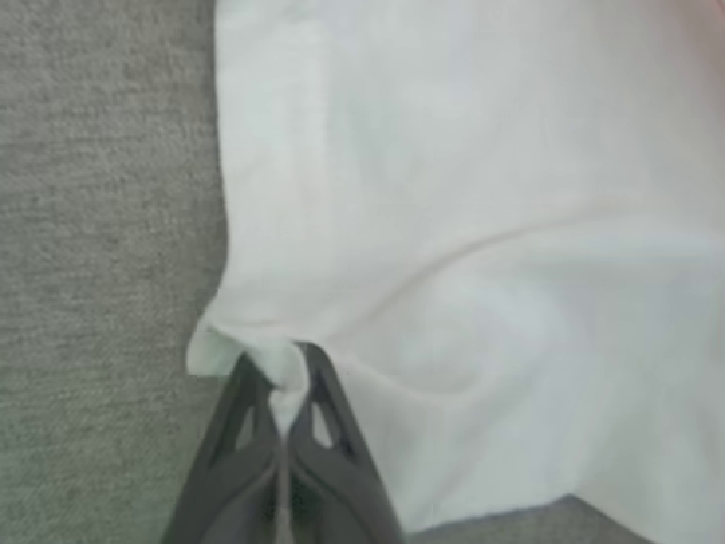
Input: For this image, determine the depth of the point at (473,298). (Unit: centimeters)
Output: 11.7 cm, roughly.
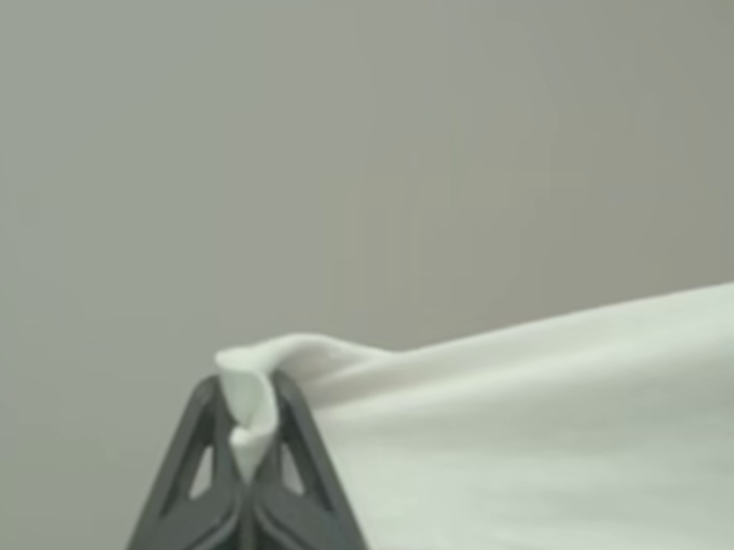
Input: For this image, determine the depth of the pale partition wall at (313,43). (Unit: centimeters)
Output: 44.2 cm, roughly.
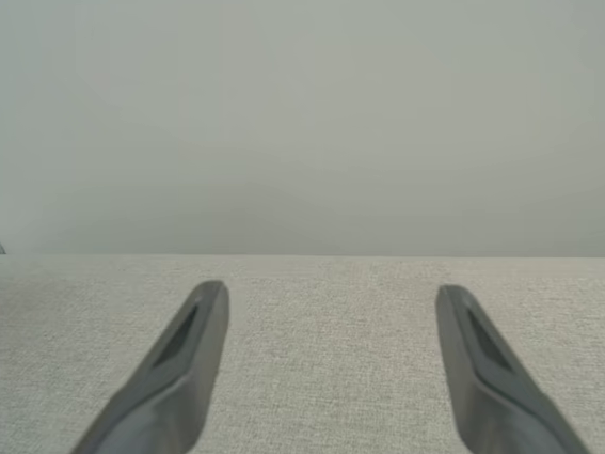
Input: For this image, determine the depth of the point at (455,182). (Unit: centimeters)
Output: 58.8 cm, roughly.
